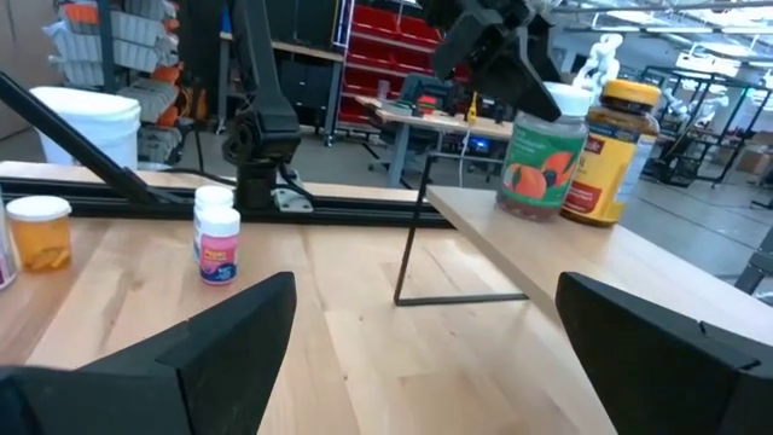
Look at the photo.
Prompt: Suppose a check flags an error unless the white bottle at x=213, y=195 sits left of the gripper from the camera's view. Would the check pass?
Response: yes

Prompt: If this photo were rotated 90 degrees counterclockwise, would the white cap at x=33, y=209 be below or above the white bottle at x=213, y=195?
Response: below

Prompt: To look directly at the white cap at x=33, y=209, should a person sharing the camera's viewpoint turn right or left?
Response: left

